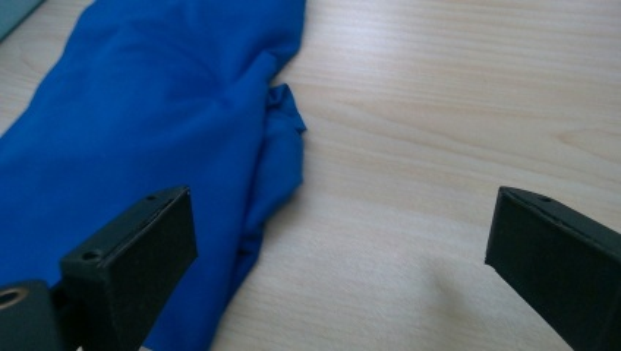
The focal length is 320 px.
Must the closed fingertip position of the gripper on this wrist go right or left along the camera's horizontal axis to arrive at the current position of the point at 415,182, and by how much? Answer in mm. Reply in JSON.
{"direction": "right", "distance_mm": 36}

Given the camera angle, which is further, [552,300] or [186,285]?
[186,285]

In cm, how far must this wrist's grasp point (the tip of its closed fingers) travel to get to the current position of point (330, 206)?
2.1

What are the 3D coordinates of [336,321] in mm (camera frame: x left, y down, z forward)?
(-9, 51, 111)

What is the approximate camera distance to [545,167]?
5.36 inches

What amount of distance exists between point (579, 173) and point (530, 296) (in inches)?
3.57

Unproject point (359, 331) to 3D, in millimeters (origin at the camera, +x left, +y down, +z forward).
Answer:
(-17, 54, 109)

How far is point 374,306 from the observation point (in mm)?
112

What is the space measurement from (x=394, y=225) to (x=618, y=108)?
0.125 meters

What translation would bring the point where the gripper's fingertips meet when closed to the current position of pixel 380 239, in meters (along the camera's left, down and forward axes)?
(-0.019, 0.018, 0.012)

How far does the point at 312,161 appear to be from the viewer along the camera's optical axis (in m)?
0.143

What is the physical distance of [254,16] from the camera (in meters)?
0.169

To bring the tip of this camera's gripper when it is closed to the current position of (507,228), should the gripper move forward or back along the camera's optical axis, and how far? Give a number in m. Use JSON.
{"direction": "back", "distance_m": 0.033}

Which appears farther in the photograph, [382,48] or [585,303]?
[382,48]

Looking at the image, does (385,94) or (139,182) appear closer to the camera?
(139,182)

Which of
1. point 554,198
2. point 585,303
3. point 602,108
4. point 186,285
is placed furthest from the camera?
point 602,108

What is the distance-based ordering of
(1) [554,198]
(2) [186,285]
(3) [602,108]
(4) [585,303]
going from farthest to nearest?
(3) [602,108] → (1) [554,198] → (2) [186,285] → (4) [585,303]

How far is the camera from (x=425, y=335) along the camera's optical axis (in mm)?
107

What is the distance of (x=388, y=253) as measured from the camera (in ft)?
0.398

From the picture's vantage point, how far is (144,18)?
6.33 inches

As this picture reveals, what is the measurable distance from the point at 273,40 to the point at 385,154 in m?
0.085

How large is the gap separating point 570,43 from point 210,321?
222 millimetres

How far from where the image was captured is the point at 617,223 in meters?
0.123

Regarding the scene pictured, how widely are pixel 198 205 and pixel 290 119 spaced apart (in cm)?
5.6

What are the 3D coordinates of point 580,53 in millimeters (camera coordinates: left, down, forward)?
(-144, -65, 168)

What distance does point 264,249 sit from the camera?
0.125m

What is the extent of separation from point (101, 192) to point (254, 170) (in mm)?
56
